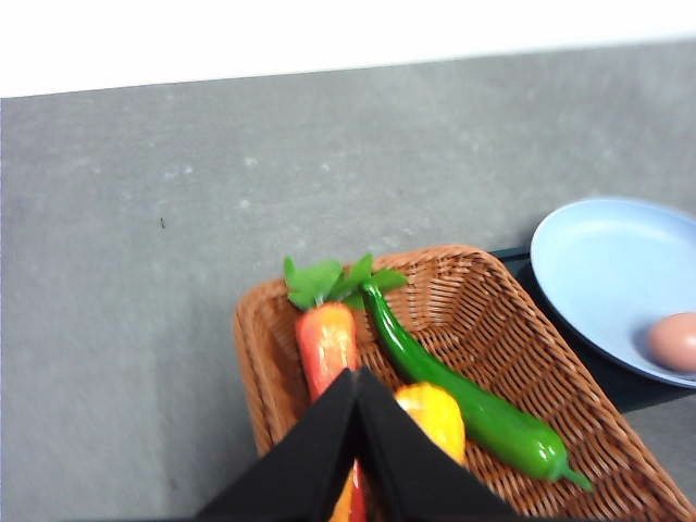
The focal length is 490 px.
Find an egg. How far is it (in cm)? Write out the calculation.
Pixel: (672, 334)
Opposite edges: (672, 315), (672, 369)
Apparent size = 369 - 315 = 54 px
Actual size ~ 4.2 cm
Depth = focal length * actual size / apparent size = 490 * 4.2 / 54 = 38.1 cm
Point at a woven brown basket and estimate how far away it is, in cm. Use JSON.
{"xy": [462, 305], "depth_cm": 38.1}
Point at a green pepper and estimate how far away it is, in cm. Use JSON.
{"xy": [508, 432], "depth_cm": 29.6}
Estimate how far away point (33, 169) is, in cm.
52.1
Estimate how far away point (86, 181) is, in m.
0.513
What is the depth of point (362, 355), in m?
0.360
